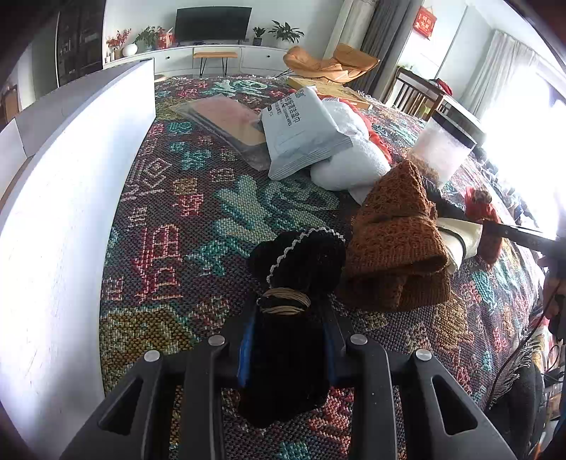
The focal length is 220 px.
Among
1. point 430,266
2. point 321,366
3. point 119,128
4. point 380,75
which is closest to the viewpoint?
point 321,366

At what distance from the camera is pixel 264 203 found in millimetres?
193

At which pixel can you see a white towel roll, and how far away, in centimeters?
(354, 159), 17.9 centimeters

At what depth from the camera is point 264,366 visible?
87 millimetres

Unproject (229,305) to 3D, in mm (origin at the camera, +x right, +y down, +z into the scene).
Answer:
(-38, 41, 137)

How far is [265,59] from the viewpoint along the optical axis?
6.181 ft

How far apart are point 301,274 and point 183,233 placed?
0.329ft

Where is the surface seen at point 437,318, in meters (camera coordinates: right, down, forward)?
(0.145, 0.072, 0.164)

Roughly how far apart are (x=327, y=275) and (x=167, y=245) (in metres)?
0.12

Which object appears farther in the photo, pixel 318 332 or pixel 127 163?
pixel 127 163

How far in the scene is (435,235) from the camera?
0.11 meters

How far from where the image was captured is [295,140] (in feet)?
0.63

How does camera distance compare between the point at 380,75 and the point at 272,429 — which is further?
the point at 380,75

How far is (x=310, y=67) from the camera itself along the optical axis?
1.43 m

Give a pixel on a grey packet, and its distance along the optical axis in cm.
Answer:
(301, 131), 19.2 cm

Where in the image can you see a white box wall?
(71,212)

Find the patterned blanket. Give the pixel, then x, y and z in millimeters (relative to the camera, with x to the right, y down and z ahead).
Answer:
(198, 212), at (-73, -26, 172)

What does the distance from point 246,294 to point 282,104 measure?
21.3cm

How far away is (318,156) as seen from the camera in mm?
193

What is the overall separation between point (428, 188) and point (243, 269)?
0.750 ft

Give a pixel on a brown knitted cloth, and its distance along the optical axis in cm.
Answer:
(396, 248), 11.9 cm

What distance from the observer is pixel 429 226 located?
0.12 metres
